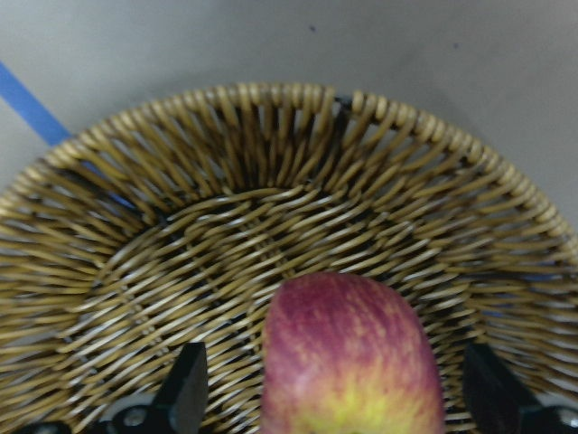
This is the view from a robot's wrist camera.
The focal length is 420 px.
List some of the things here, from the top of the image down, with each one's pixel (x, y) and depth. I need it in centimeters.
brown wicker basket: [156, 228]; 15.8 cm
red apple: [343, 353]; 11.1 cm

